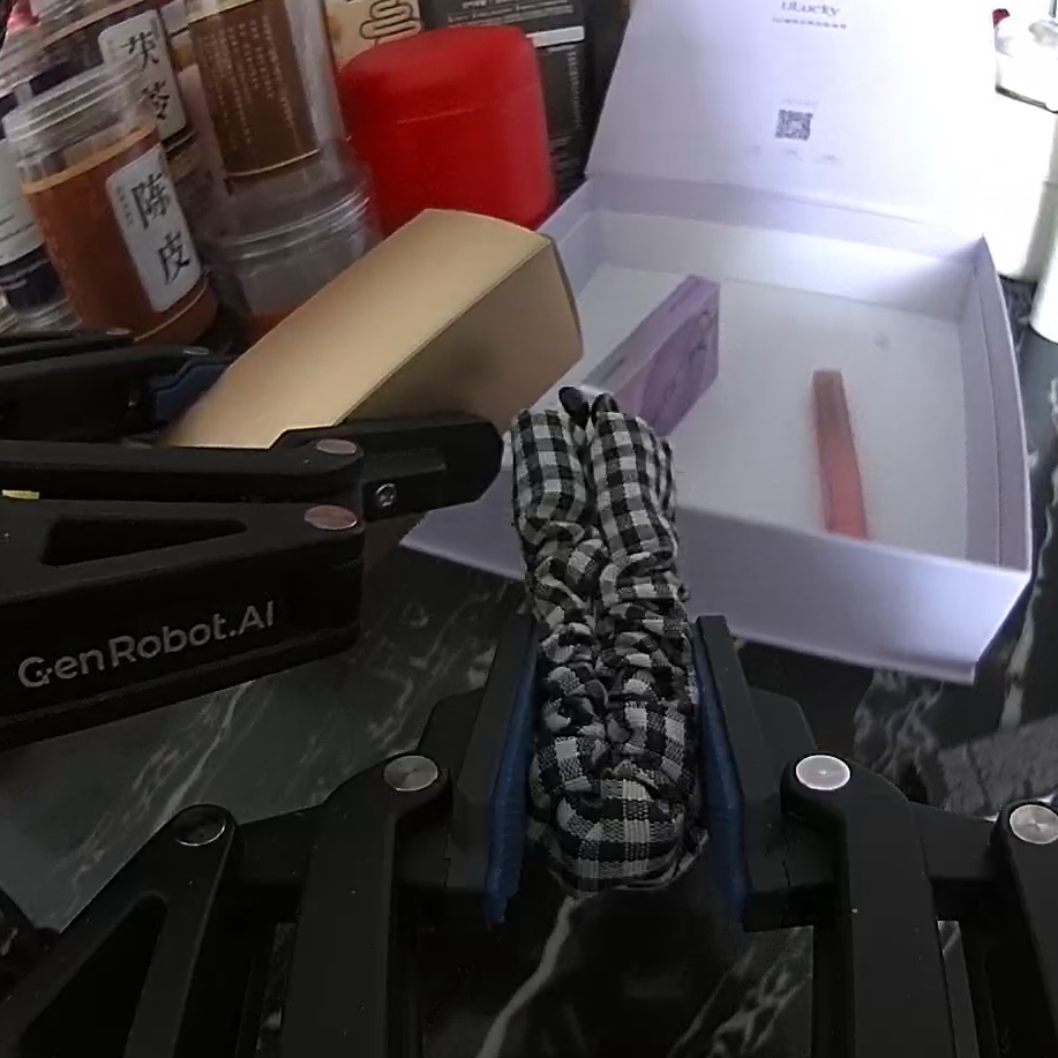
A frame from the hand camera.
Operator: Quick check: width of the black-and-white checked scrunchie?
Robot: ~2.3 cm.
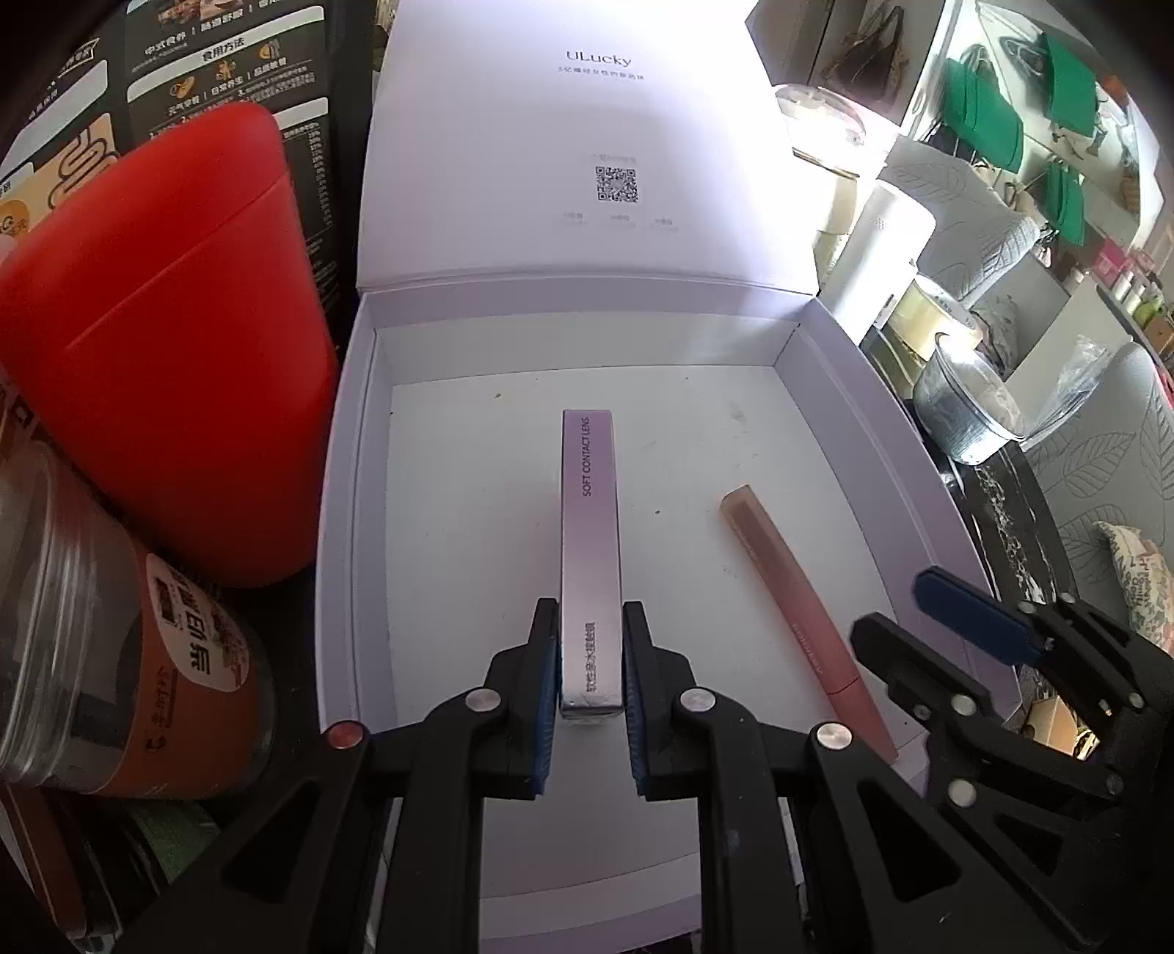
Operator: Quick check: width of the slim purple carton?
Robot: ~1.5 cm.
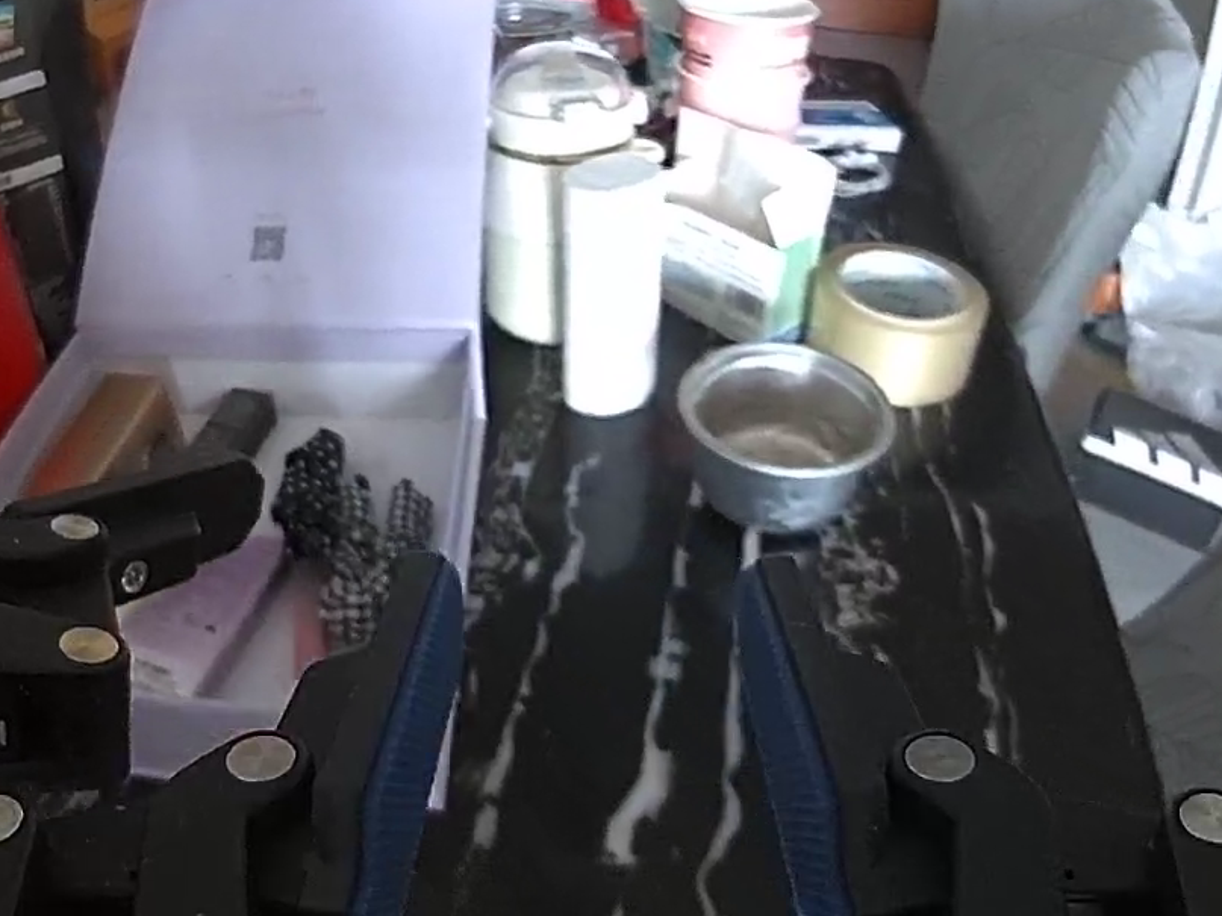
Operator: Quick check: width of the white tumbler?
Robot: ~4.7 cm.
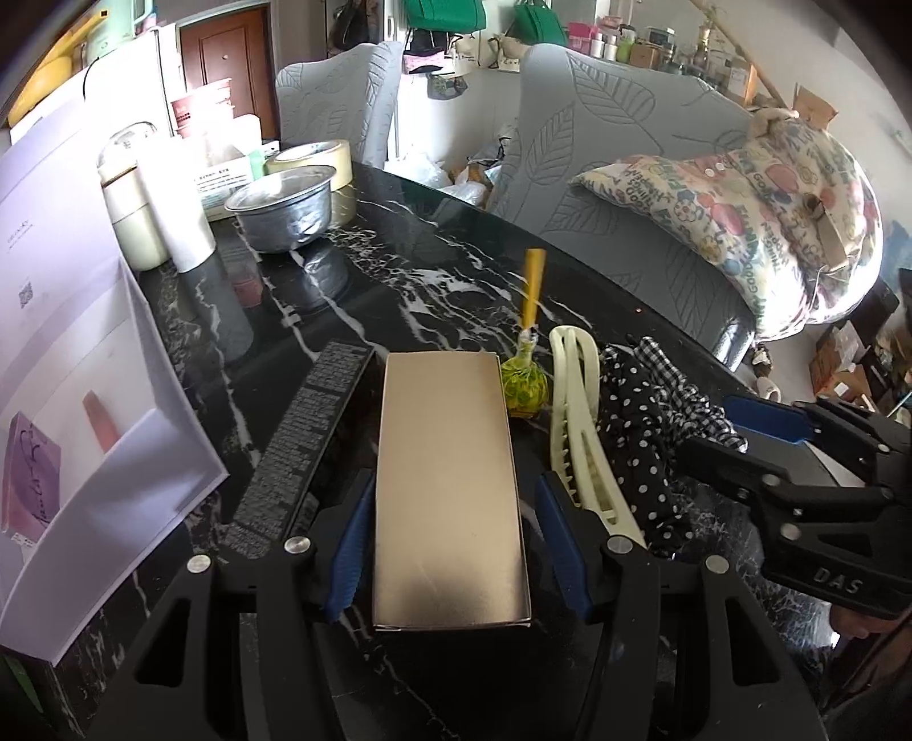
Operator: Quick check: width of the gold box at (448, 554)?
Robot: ~3.8 cm.
